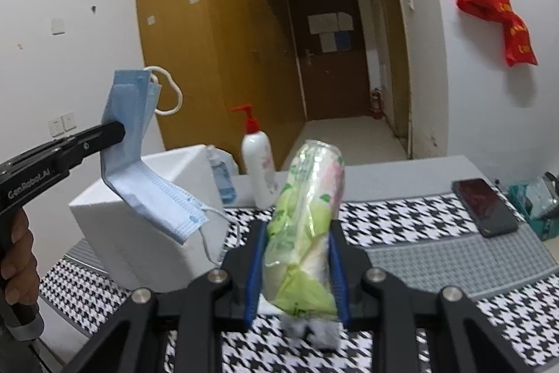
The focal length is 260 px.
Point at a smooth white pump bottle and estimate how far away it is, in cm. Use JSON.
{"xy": [258, 169], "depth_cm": 46.2}
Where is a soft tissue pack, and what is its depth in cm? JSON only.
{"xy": [308, 224], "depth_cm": 10.4}
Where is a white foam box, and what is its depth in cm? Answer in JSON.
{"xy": [133, 246], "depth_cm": 26.8}
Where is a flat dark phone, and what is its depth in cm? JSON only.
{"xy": [484, 207], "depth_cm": 34.3}
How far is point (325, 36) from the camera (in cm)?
351.4
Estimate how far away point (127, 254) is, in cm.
27.4
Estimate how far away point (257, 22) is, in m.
2.087
